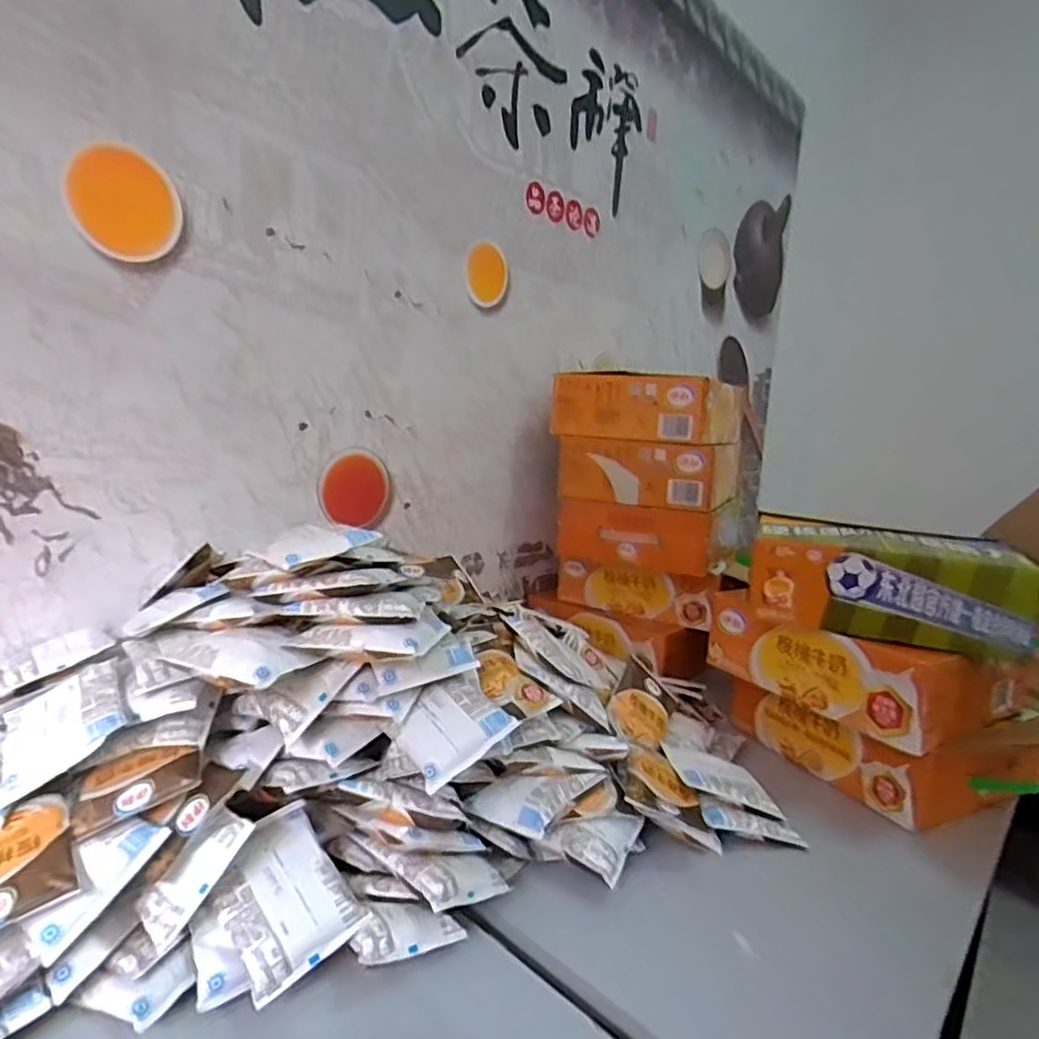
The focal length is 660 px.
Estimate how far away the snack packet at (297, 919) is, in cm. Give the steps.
Opposite edges: (256, 824), (333, 954)
True size ≈ 12.4 cm
Size in the image = sqrt((333 - 256)^2 + (954 - 824)^2) = 151 px
Depth = focal length * true size / size in the image = 660 * 12.4 / 151 = 54.2 cm
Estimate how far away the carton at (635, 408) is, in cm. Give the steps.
Opposite edges: (551, 402), (743, 412)
True size ≈ 36.5 cm
Size in the image = sqrt((743 - 551)^2 + (412 - 402)^2) = 192 px
Depth = focal length * true size / size in the image = 660 * 36.5 / 192 = 125.5 cm
